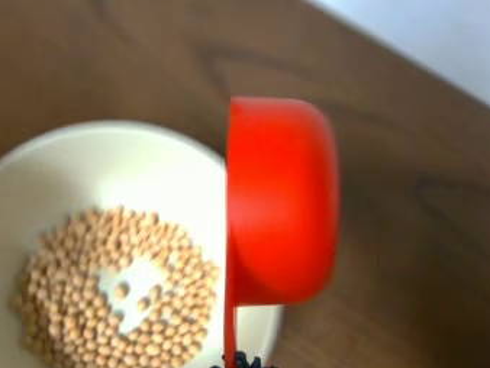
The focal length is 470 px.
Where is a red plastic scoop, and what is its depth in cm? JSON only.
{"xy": [283, 186], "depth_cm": 9.8}
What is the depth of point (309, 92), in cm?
38.9
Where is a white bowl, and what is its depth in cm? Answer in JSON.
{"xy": [106, 164], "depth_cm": 26.2}
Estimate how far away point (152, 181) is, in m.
0.27
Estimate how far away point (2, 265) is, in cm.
26.1
